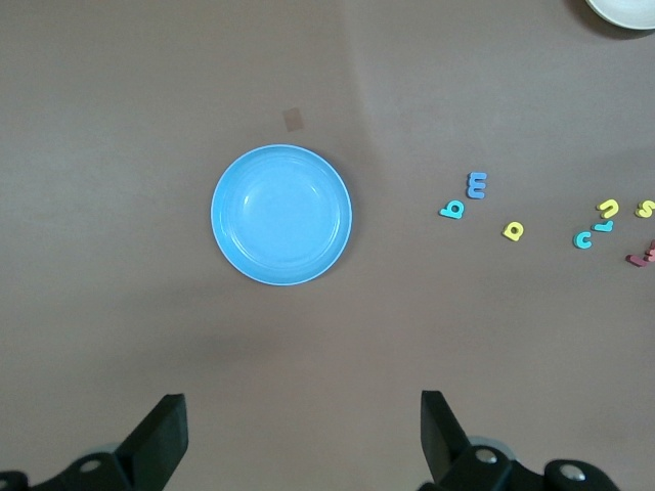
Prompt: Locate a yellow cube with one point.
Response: I can't answer that: there isn't a yellow cube in the photo.

Prompt: Depth estimate for the blue plate, please. No need to be exact.
Response: 574 millimetres

